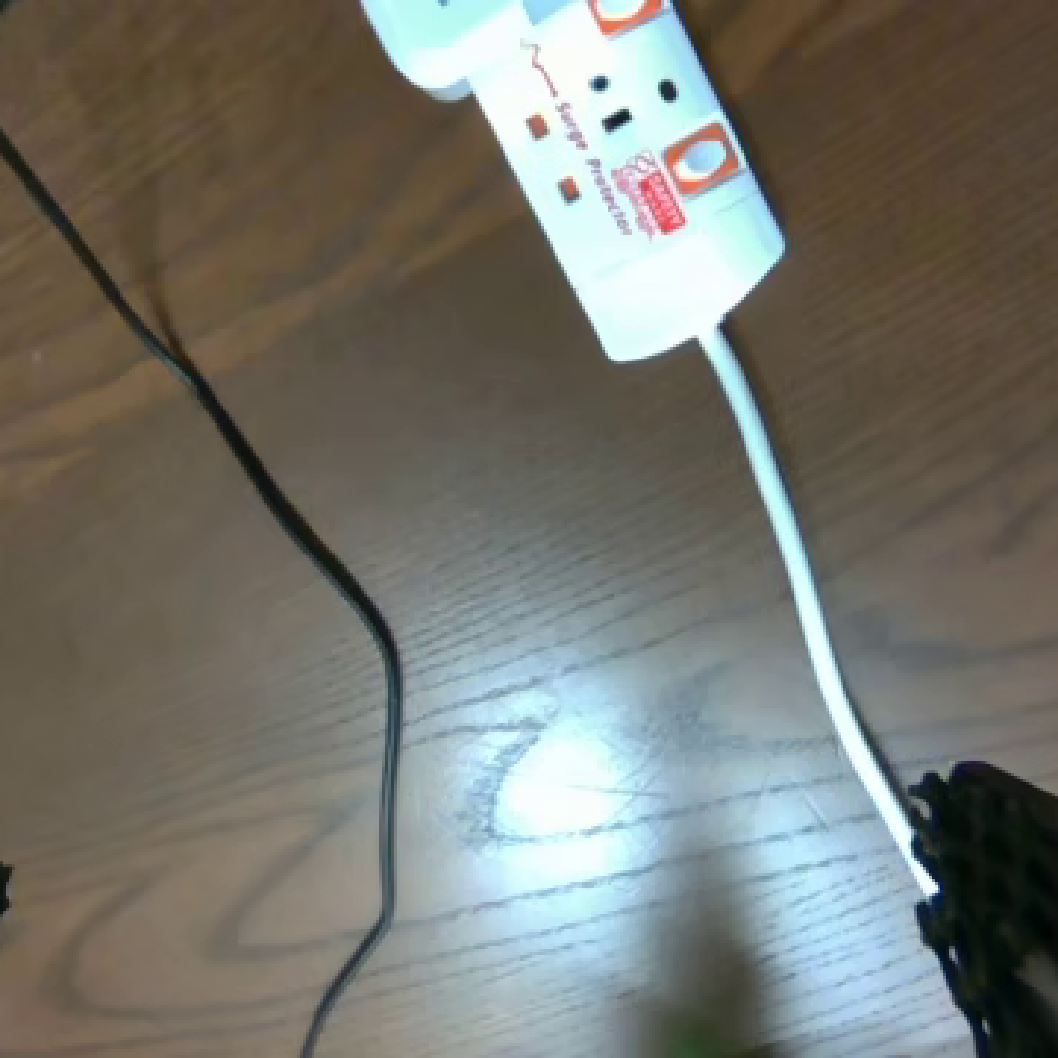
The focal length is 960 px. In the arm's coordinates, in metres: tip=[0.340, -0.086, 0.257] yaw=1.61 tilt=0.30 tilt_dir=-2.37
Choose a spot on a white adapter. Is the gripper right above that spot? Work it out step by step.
White adapter: at (580, 69)
Where the gripper would land: (569, 473)
Offset right in the picture: about 0.001 m
Offset up in the picture: about 0.131 m
Picture right, in the arm's axes = (cos(yaw), sin(yaw)) = (cos(1.61), sin(1.61)) = (-0.039, 0.999)
Picture up, in the arm's axes = (-sin(yaw), cos(yaw)) = (-0.999, -0.039)
Move = offset right * picture right + offset up * picture up = 0.001 * (-0.039, 0.999) + 0.131 * (-0.999, -0.039) = (-0.131, -0.004) m
New position = tip + move = (0.340, -0.086) + (-0.131, -0.004) = (0.209, -0.090) m
Distance to move = sqrt((-0.131)^2 + (-0.004)^2) = 0.131 m
Lined up (within 0.02 m)? 0.131 >= 0.02, so no
